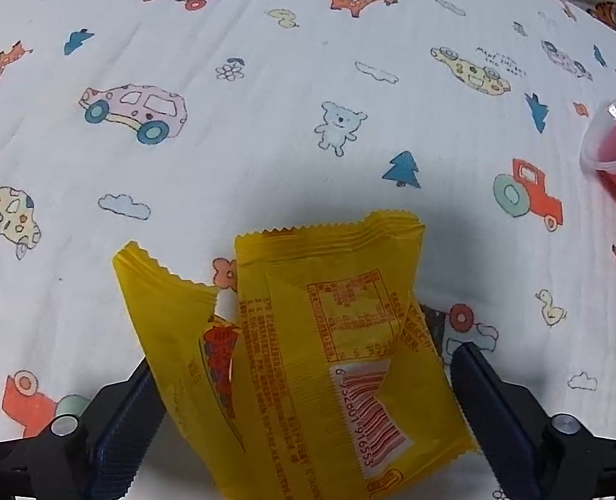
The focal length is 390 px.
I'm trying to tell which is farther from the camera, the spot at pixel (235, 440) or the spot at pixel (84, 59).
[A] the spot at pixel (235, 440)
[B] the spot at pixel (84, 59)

B

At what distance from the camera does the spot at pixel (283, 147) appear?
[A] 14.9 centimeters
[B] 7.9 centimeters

A

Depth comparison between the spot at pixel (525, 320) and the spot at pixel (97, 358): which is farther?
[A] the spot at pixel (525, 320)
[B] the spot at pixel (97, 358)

A

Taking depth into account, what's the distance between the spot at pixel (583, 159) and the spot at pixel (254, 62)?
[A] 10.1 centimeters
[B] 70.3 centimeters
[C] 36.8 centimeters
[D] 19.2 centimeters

D

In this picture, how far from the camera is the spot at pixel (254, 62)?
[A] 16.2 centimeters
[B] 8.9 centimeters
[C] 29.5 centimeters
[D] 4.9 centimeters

A

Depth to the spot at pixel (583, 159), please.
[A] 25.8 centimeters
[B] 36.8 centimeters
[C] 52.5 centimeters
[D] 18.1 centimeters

D

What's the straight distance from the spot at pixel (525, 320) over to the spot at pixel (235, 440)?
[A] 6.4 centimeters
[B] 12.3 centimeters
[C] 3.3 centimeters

B

